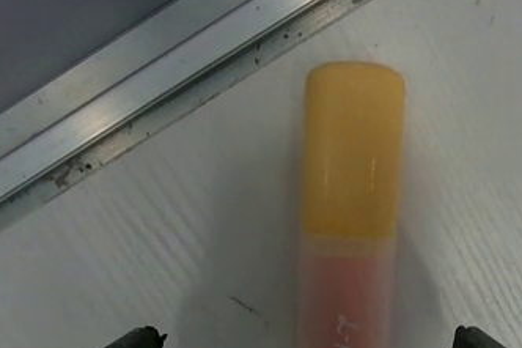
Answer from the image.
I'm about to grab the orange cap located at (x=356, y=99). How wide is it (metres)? 0.023 metres.
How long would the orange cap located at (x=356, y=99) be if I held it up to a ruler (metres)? 0.040 metres.
